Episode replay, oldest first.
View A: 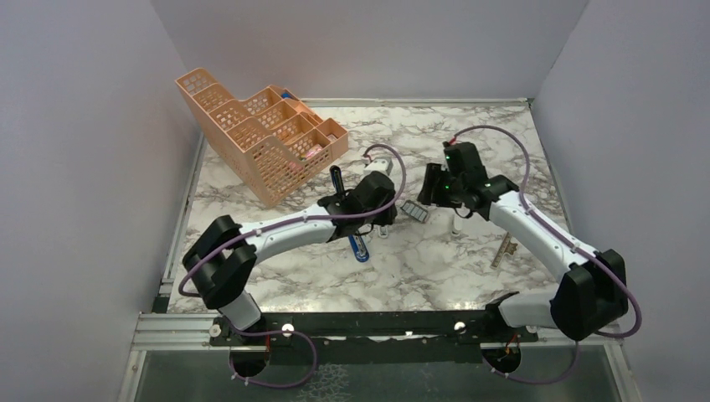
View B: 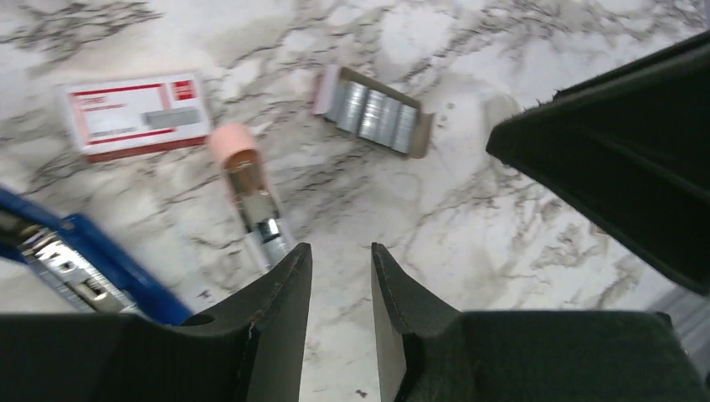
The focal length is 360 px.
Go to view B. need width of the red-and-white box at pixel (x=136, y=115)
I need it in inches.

1.5 inches

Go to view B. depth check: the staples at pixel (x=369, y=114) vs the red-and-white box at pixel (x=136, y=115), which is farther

the staples

